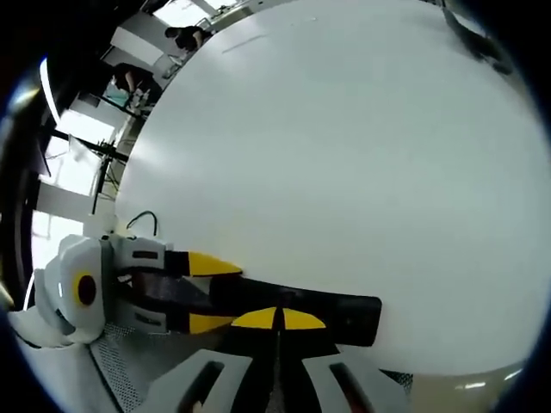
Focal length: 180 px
The distance between the lens and the white table at pixel [344, 156] is 141mm.
Of the spot at [207, 183] and the spot at [268, 280], the more distant from the viewpoint is the spot at [207, 183].
Measured in 3D, the distance from the white table at pixel [344, 156] to the spot at [207, 183] is 165mm.
The distance from the camera to the spot at [397, 237] is 111mm.
Comparing how far the spot at [270, 258] and the spot at [378, 281] are from the camera, the farther is the spot at [270, 258].
From the spot at [311, 254] to the spot at [397, 237] it is 68mm.
The distance between the lens and the spot at [311, 254] is 140mm.
